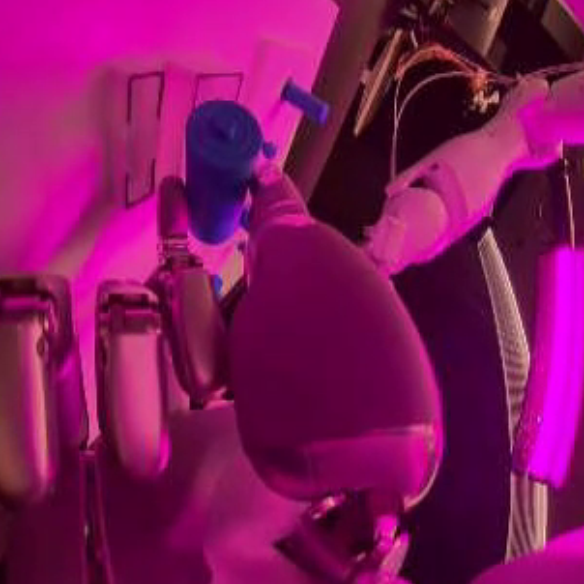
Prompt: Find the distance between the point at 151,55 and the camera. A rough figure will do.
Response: 0.08 meters or so.

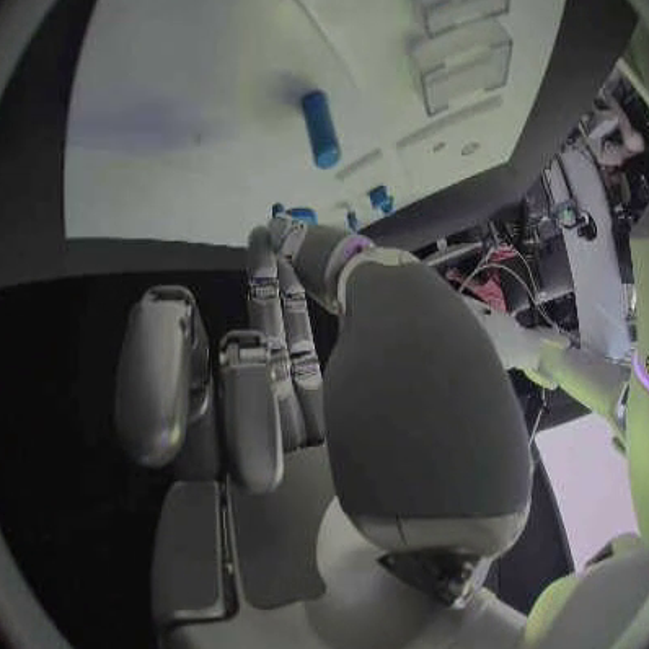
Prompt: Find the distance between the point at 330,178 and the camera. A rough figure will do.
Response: 0.21 meters or so.

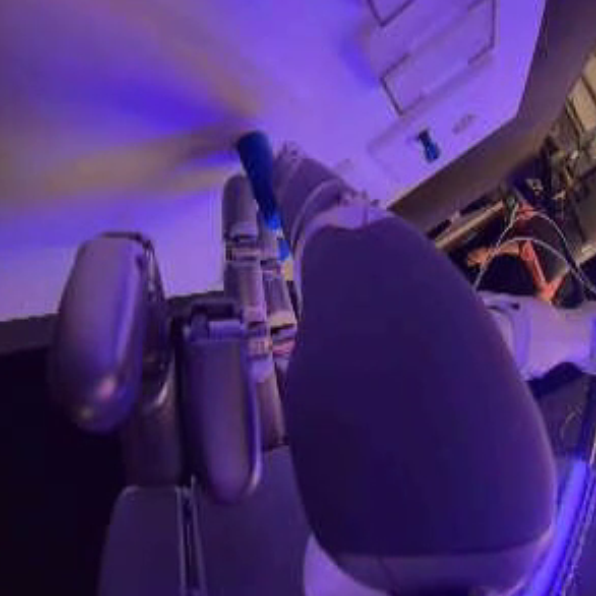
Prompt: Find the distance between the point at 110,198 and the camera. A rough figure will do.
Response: 0.12 meters or so.

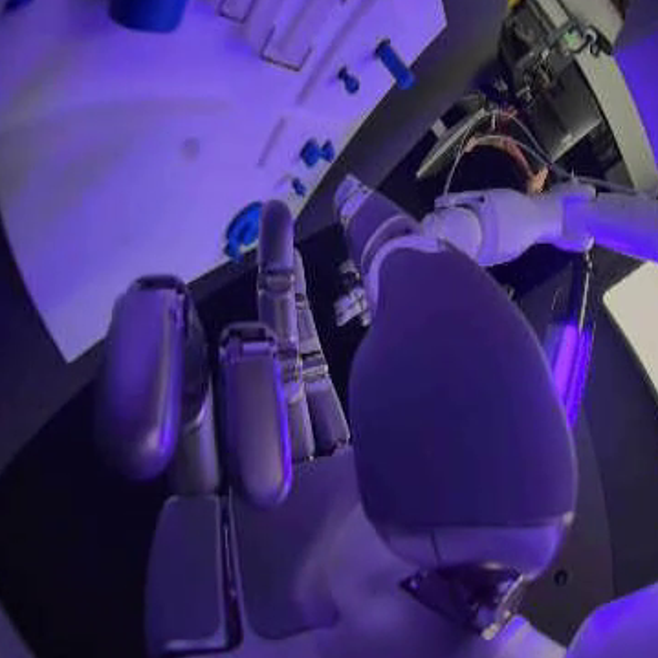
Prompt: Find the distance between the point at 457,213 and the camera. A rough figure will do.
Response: 0.34 meters or so.

